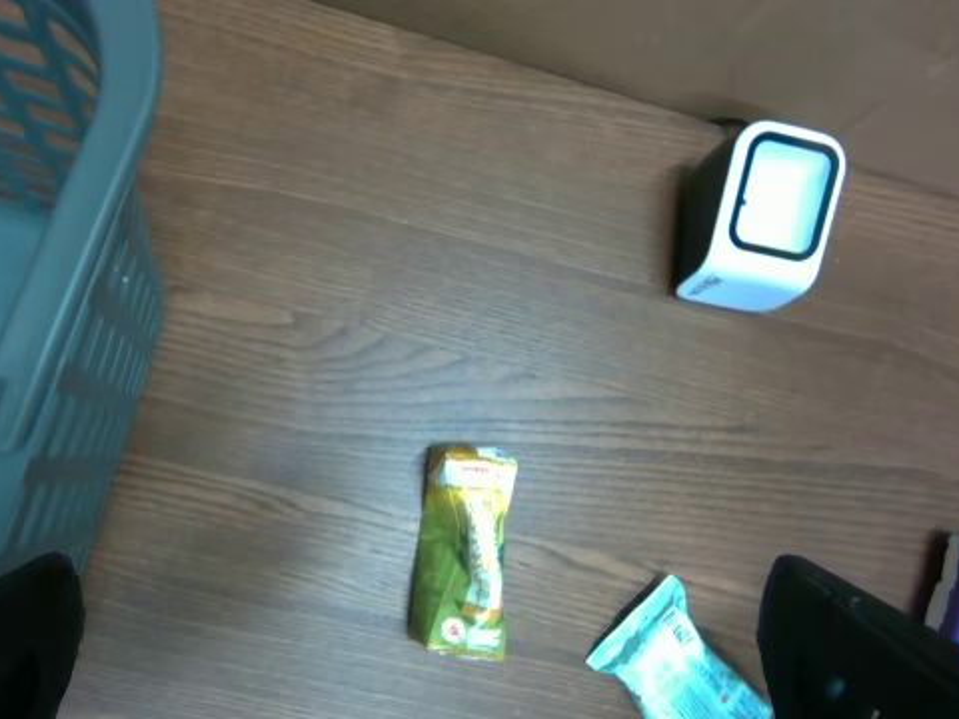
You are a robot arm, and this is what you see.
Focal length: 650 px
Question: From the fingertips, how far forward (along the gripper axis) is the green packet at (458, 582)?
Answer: The green packet at (458, 582): 0.244m.

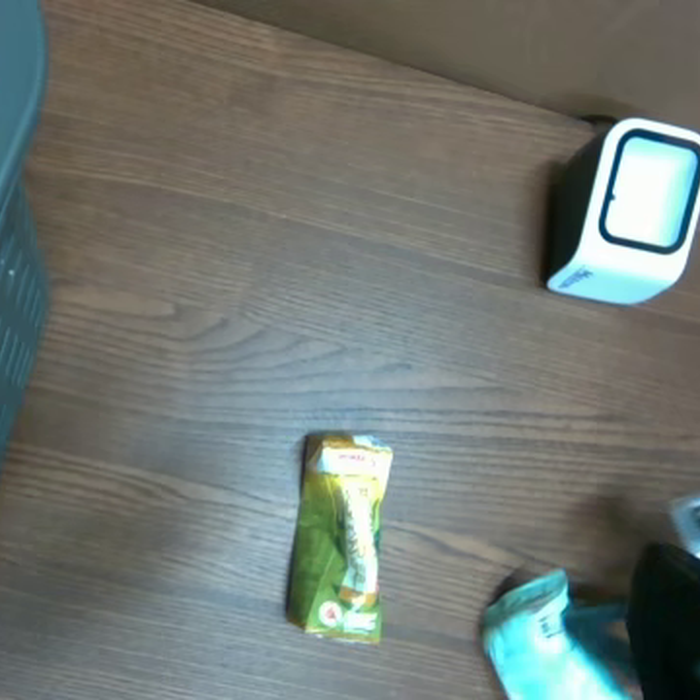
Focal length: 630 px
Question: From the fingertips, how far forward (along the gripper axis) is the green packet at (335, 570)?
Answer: The green packet at (335, 570): 0.242m.

